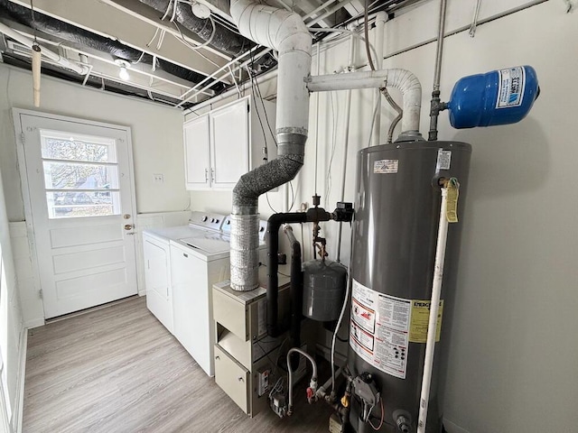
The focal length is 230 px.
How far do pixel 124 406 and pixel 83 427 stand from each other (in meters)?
0.20

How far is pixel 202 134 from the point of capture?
2.34 metres

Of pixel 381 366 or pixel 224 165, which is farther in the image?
pixel 224 165

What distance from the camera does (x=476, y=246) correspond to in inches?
48.1

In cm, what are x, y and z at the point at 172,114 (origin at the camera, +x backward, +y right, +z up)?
(-308, -158, 138)

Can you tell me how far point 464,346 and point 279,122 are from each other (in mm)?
1629

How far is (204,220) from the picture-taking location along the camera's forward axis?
2.71 m

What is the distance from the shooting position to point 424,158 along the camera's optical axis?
33.2 inches

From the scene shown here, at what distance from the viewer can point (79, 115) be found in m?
2.46

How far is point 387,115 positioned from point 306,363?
186 cm

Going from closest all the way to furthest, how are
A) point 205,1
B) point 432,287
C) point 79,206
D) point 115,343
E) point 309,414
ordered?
1. point 432,287
2. point 205,1
3. point 309,414
4. point 115,343
5. point 79,206

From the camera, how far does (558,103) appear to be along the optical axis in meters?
0.99

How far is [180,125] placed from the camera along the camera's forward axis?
3.18 meters

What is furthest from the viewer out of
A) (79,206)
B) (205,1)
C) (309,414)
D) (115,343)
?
(79,206)

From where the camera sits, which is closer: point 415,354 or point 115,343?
point 415,354

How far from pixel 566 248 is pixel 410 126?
0.88m

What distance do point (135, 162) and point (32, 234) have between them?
1.20 metres

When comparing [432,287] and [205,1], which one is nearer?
[432,287]

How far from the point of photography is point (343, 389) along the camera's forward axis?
56.4 inches

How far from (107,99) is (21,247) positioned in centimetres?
177

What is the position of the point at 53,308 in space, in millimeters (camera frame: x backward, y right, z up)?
(-2424, -2493, -981)

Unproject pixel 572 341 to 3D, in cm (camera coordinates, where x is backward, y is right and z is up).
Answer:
(-103, 127, -56)

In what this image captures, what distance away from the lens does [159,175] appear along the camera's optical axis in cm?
305
